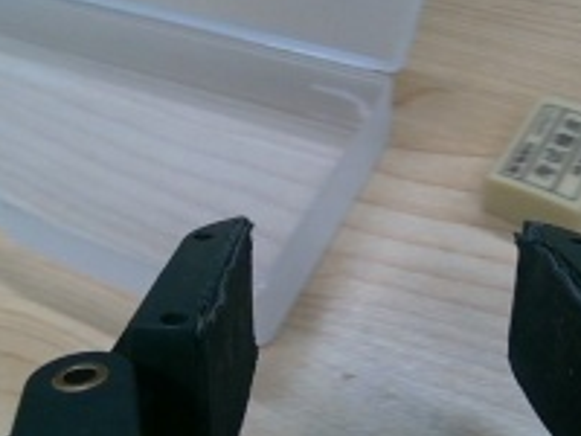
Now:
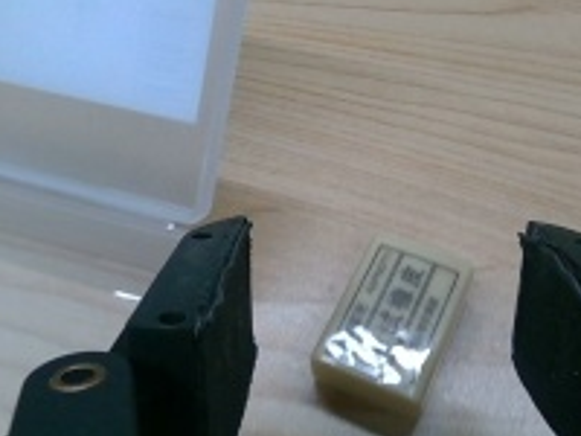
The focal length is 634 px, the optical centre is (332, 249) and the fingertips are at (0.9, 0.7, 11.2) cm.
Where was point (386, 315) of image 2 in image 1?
[552, 150]
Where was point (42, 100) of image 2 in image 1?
out of view
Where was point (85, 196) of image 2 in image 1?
[301, 52]
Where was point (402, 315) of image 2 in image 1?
[566, 151]
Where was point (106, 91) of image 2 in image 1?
out of view
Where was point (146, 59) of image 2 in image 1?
out of view
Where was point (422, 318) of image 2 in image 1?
out of view
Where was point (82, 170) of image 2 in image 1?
[299, 32]
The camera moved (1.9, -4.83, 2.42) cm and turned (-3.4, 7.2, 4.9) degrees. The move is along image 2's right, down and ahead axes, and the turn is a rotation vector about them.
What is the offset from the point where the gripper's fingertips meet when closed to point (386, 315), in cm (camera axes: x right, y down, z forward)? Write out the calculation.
Match in image 1: (552, 150)
Lens distortion: small
Corrected for the turn = (552, 150) rotated by (3.4, -7.2, -4.9) degrees = (458, 100)
Parallax in y = 100 - 315 = -215 px
Pixels from centre = 100 - 249 = -149 px
Depth = (focal length × move down - pixels from centre × move ahead) / parallax = (634 × (-4.83) - (-149) × 2.42) / (-215) = (-3062.22 - (-360.58)) / (-215) = -2701.64 / (-215) = 12.6 cm
Right of the camera = (x - centre x) × depth / focal length = (386 - 332) × 12.6 / 634 = 1.1 cm
Down from the camera = (y - centre y) × depth / focal length = (315 - 249) × 12.6 / 634 = 1.3 cm
Offset = (right, down, depth) - fingertips = (1.1, 1.3, 12.6) - (0.9, 0.7, 11.2) = (0.2, 0.6, 1.4) cm
Would closing now pinch that exact spot? maybe
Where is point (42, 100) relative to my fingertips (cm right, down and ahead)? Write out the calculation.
Match in image 1: out of view, so can't triangulate
Estimated depth ≈ 13.8 cm
Right of the camera = (x - centre x) × depth / focal length = (42 - 332) × 13.8 / 634 = -6.3 cm
Down from the camera = (y - centre y) × depth / focal length = (100 - 249) × 13.8 / 634 = -3.2 cm
Offset = (right, down, depth) - fingertips = (-6.3, -3.2, 13.8) - (0.9, 0.7, 11.2) = (-7.2, -3.9, 2.6) cm
Would closing now pinch that exact spot? no
